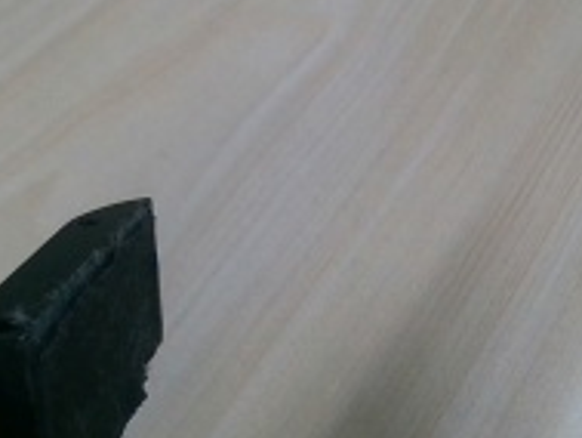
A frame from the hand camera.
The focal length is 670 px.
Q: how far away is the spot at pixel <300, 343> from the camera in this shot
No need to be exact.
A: 0.16 metres
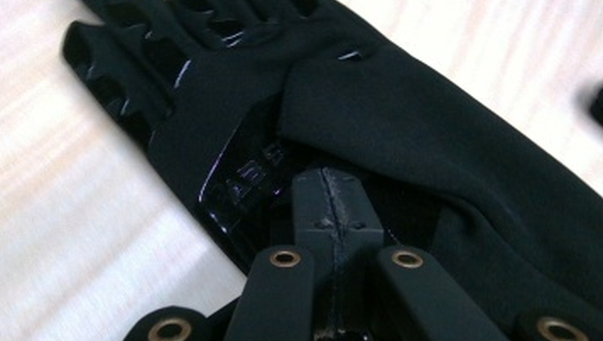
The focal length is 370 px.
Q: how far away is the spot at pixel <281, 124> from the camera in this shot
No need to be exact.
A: 0.11 metres
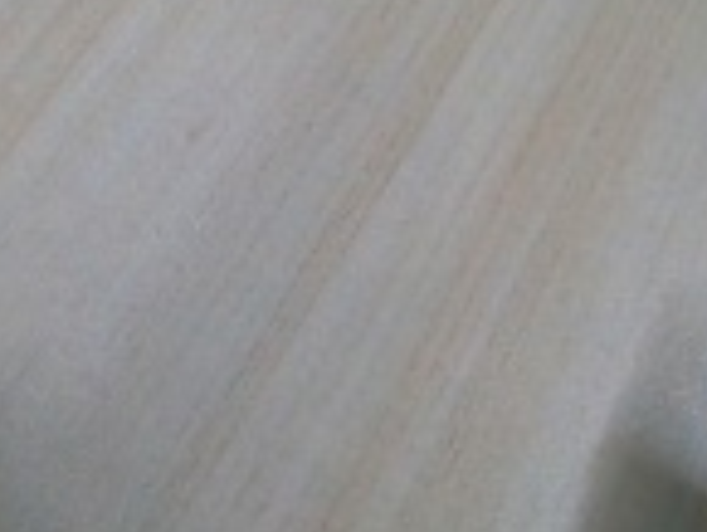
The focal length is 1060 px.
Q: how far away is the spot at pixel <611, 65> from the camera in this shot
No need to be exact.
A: 0.14 metres
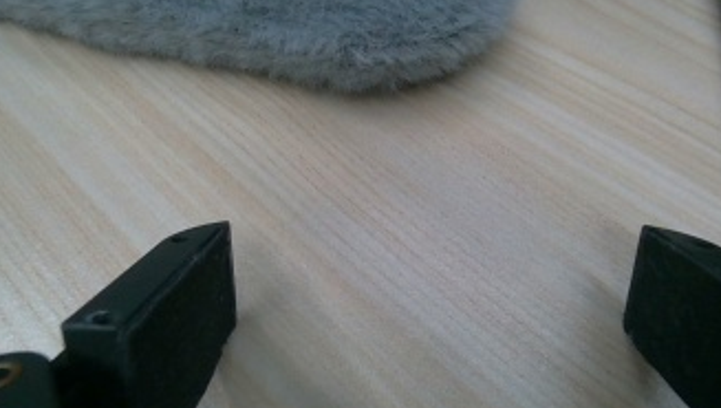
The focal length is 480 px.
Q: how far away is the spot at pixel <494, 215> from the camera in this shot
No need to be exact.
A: 0.11 metres
